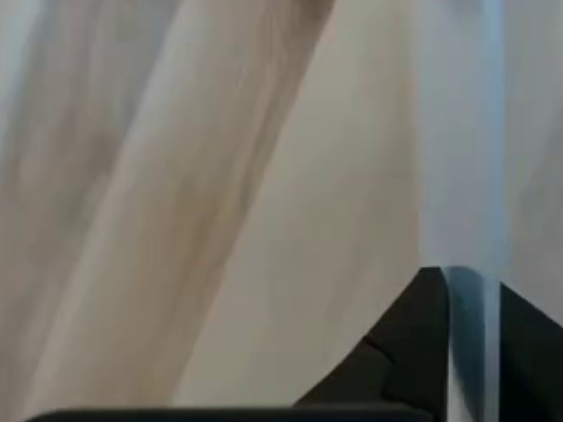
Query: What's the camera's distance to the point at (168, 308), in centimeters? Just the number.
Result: 19.9
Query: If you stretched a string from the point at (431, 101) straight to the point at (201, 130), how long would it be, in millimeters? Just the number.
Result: 77
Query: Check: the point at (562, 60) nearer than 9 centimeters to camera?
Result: No.
